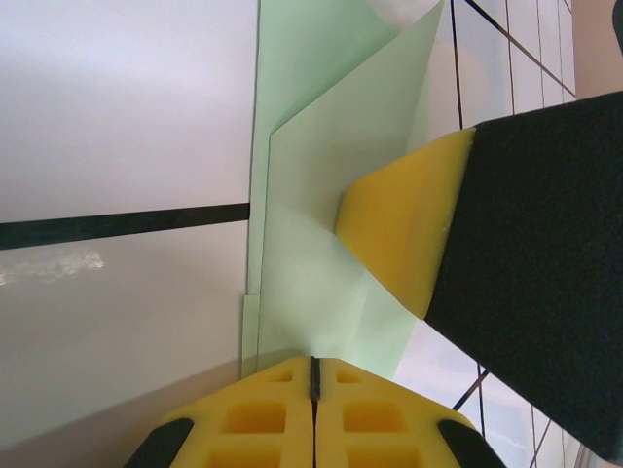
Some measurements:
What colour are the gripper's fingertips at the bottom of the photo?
The gripper's fingertips are yellow.
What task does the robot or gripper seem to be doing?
It seems to be folding a sheet of paper.
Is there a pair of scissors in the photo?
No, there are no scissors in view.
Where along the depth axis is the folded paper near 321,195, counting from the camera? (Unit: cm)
11.1 cm
